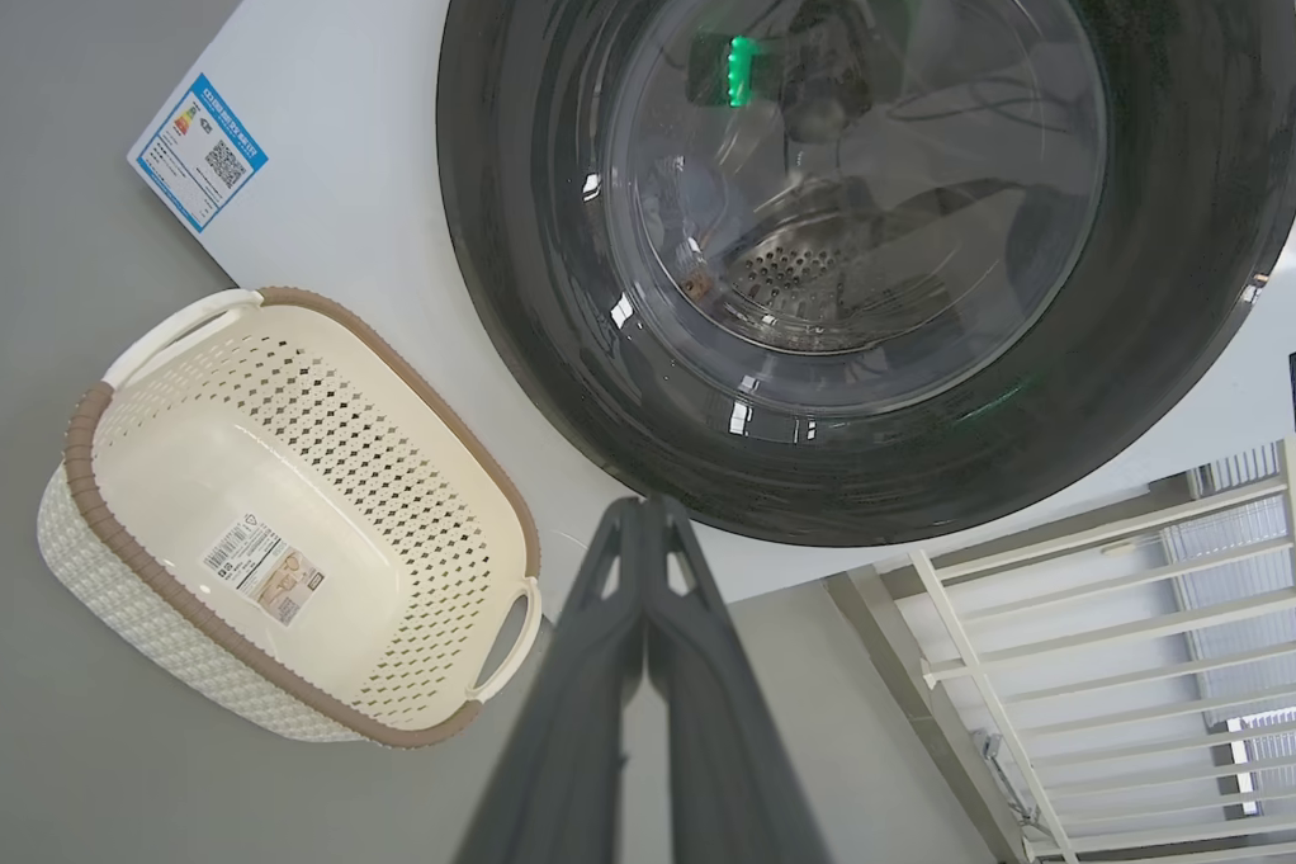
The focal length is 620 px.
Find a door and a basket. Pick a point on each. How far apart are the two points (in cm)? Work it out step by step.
Door: at (1185, 281), depth: about 31.1 cm
Basket: at (86, 433), depth: about 27.7 cm
Offset in the image plane: about 54.5 cm
Depth offset = 31.1 - 27.7 = 3.4 cm
Total distance = sqrt(offset in the image plane^2 + depth offset^2) = sqrt(54.5^2 + 3.4^2) = 54.6 cm
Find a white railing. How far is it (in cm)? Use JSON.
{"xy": [1119, 622], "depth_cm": 129.0}
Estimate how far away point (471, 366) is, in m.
0.477
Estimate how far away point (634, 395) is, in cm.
42.3
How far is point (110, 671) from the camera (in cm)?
34.6
